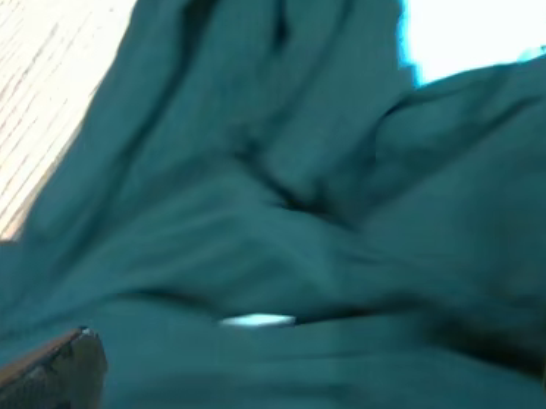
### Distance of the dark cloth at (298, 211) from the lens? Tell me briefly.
About 0.304 m from the camera.

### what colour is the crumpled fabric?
dark teal green

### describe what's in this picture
a blurry close-up of crumpled dark green-teal fabric filling most of the view, with a pale grained surface and a bright white patch at the top corners and a dark object poking in at the bottom left.

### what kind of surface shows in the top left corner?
it's a pale surface with a wood-like grain.

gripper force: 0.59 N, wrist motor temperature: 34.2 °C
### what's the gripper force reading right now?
0.59 N

